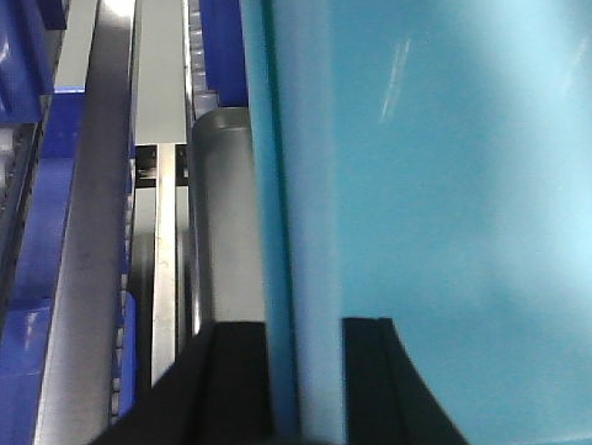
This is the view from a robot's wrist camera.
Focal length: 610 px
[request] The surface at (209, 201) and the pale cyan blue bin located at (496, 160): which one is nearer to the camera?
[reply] the pale cyan blue bin located at (496, 160)
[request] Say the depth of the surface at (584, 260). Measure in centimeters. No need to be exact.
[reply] ~22 centimeters
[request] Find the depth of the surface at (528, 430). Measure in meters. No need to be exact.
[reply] ~0.23 meters
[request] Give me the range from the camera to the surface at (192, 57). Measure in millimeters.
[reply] ~600 millimeters
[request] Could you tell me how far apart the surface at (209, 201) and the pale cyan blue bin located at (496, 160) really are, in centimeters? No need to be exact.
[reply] ~29 centimeters
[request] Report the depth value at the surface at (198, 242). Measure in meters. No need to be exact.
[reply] ~0.44 meters
